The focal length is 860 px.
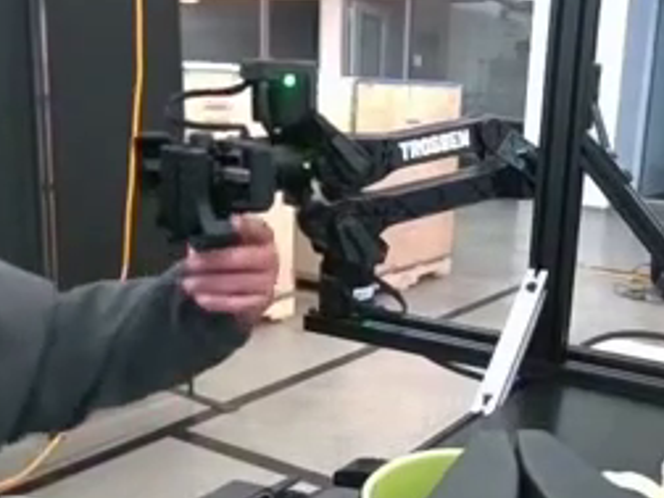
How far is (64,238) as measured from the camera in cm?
239.5

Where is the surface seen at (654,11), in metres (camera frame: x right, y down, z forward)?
(1.697, -1.241, 4.424)

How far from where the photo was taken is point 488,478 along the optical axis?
8.6 cm

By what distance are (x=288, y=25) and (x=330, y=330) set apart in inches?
171.61

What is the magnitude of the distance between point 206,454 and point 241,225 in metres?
1.865

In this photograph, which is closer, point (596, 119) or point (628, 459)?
point (628, 459)

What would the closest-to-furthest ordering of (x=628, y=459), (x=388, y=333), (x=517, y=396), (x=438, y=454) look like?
1. (x=438, y=454)
2. (x=628, y=459)
3. (x=517, y=396)
4. (x=388, y=333)

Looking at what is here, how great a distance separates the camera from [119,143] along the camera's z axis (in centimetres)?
249.9

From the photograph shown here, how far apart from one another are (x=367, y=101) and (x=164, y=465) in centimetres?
190.3

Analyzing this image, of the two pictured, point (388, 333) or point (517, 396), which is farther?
point (388, 333)

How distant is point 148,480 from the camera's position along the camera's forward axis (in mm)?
2209

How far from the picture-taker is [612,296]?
3.172 m

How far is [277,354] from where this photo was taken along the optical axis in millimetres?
3222

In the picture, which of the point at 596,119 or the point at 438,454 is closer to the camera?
the point at 438,454

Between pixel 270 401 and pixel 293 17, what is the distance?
2910 mm

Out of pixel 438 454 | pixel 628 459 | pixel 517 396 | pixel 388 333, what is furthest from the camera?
pixel 388 333

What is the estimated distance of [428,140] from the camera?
0.835 m

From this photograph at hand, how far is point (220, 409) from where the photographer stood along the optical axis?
2687mm

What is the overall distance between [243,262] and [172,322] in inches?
3.02

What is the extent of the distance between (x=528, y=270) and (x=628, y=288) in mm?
2604

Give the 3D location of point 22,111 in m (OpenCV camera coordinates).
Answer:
(-0.764, -0.337, 2.269)

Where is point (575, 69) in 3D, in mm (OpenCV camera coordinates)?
(209, -153, 726)

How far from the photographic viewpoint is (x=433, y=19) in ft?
15.509
